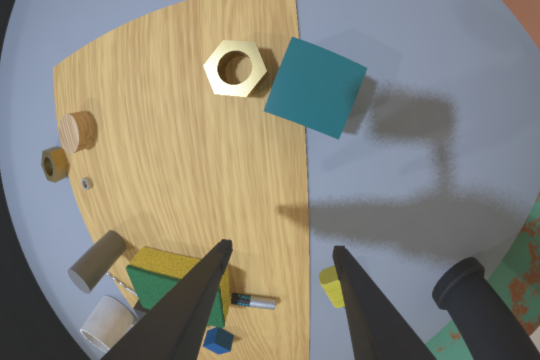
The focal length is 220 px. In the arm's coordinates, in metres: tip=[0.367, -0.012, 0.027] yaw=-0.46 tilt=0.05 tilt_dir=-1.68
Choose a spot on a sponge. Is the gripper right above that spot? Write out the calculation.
Sponge: at (165, 273)
Going straight down, the gripper lands at: (284, 201)
Gap right in the image ~ -0.112 m
Gap up in the image ~ -0.071 m
Image right, in the arm's axes = (cos(yaw), sin(yaw)) = (cos(-0.46), sin(-0.46)) = (0.896, -0.444)
Image up, in the arm's axes = (-sin(yaw), cos(yaw)) = (0.444, 0.896)
Move = gap right * image right + gap up * image up = -0.112 * (0.896, -0.444) + (-0.071) * (0.444, 0.896) = (-0.132, -0.014) m
Goal = tip + move = (0.367, -0.012) + (-0.132, -0.014) = (0.235, -0.026) m
Length of the move = sqrt((-0.132)**2 + (-0.014)**2) = 0.133 m
Lined up (within 0.02 m)? 0.133 >= 0.02, so no
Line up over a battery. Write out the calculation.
Battery: at (253, 301)
Going straight down, the gripper lands at: (284, 201)
Gap right in the image ~ -0.028 m
Gap up in the image ~ -0.121 m
Image right, in the arm's axes = (cos(yaw), sin(yaw)) = (cos(-0.46), sin(-0.46)) = (0.896, -0.444)
Image up, in the arm's axes = (-sin(yaw), cos(yaw)) = (0.444, 0.896)
Move = gap right * image right + gap up * image up = -0.028 * (0.896, -0.444) + (-0.121) * (0.444, 0.896) = (-0.079, -0.096) m
Goal = tip + move = (0.367, -0.012) + (-0.079, -0.096) = (0.288, -0.108) m
Length of the move = sqrt((-0.079)**2 + (-0.096)**2) = 0.124 m
Lined up already (within 0.02 m)? 0.124 >= 0.02, so no
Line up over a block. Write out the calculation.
Block: at (315, 88)
Going straight down, the gripper lands at: (284, 201)
Gap right in the image ~ 0.013 m
Gap up in the image ~ 0.090 m
Image right, in the arm's axes = (cos(yaw), sin(yaw)) = (cos(-0.46), sin(-0.46)) = (0.896, -0.444)
Image up, in the arm's axes = (-sin(yaw), cos(yaw)) = (0.444, 0.896)
Move = gap right * image right + gap up * image up = 0.013 * (0.896, -0.444) + 0.090 * (0.444, 0.896) = (0.052, 0.075) m
Goal = tip + move = (0.367, -0.012) + (0.052, 0.075) = (0.419, 0.063) m
Length of the move = sqrt(0.052**2 + 0.075**2) = 0.091 m
Lined up already (within 0.02 m)? 0.091 >= 0.02, so no
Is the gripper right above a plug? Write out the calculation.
Plug: at (332, 286)
Going straight down, the gripper lands at: (284, 201)
Gap right in the image ~ 0.052 m
Gap up in the image ~ -0.082 m
Image right, in the arm's axes = (cos(yaw), sin(yaw)) = (cos(-0.46), sin(-0.46)) = (0.896, -0.444)
Image up, in the arm's axes = (-sin(yaw), cos(yaw)) = (0.444, 0.896)
Move = gap right * image right + gap up * image up = 0.052 * (0.896, -0.444) + (-0.082) * (0.444, 0.896) = (0.010, -0.097) m
Goal = tip + move = (0.367, -0.012) + (0.010, -0.097) = (0.377, -0.109) m
Length of the move = sqrt(0.010**2 + (-0.097)**2) = 0.098 m
Lined up (within 0.02 m)? 0.098 >= 0.02, so no
